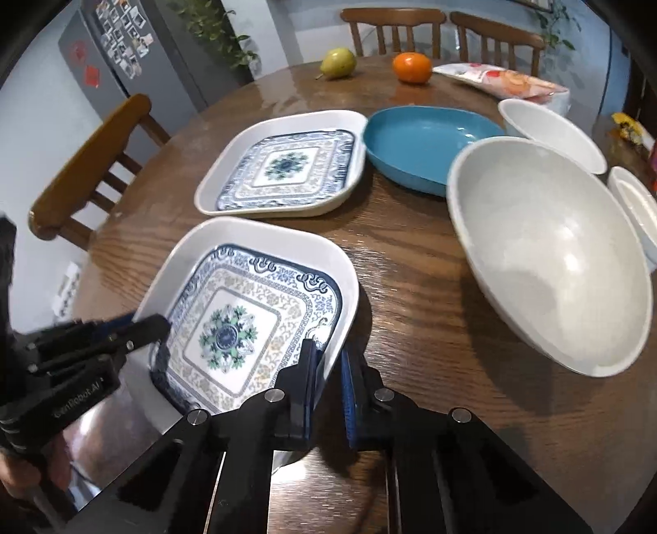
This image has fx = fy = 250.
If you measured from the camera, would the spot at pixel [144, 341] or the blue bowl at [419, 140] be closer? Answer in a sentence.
Of the spot at pixel [144, 341] and the blue bowl at [419, 140], the camera is closer to the spot at pixel [144, 341].
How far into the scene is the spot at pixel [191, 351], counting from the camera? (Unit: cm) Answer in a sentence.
The spot at pixel [191, 351] sits 14.8 centimetres from the camera.
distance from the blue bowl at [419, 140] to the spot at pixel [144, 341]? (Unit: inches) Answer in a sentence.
A straight line from the blue bowl at [419, 140] to the spot at pixel [144, 341] would be 10.9 inches long.
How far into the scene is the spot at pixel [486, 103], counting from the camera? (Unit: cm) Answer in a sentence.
Seen from the camera, the spot at pixel [486, 103] lies at a depth of 22.7 centimetres.
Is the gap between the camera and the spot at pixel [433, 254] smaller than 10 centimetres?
No.
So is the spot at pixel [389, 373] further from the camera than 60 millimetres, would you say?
Yes.
